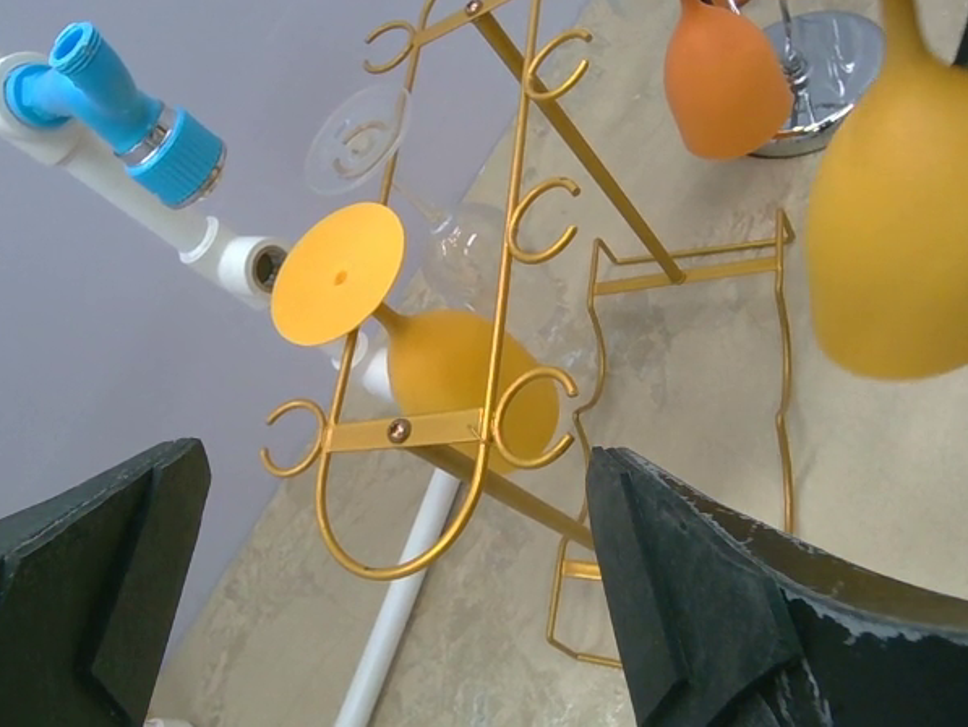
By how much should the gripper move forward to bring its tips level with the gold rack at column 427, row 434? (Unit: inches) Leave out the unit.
2.5
